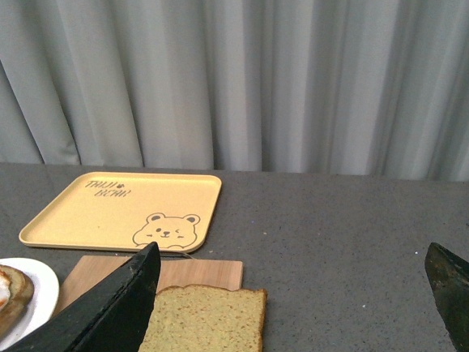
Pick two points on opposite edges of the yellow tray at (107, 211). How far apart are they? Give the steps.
Physical size ≈ 31.2 cm
Edges: (44, 209), (211, 214)
Size in the image = √((211 − 44)² + (214 − 209)²) = 167 px
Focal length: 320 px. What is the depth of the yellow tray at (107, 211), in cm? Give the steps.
Distance = focal length × physical size ÷ size in the image = 320 × 31.2 ÷ 167 = 59.8 cm
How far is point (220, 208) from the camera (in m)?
0.617
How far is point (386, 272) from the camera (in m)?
0.469
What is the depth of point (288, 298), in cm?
43.2
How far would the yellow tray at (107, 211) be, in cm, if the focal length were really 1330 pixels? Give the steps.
Distance = focal length × physical size ÷ size in the image = 1330 × 31.2 ÷ 167 = 248.5 cm
